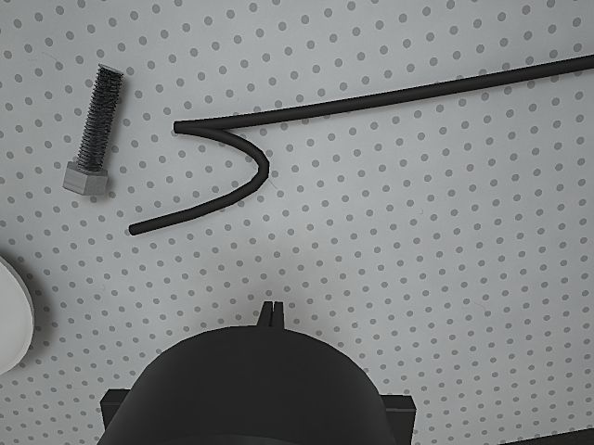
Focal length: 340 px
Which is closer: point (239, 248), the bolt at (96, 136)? The bolt at (96, 136).
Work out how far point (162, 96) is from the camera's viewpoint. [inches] Approximately 7.1 in.
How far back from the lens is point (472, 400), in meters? Approximately 0.232 m.
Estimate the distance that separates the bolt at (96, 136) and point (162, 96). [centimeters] Approximately 3.9 cm.
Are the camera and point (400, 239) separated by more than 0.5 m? No.
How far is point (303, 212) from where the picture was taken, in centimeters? Approximately 19.7 cm.
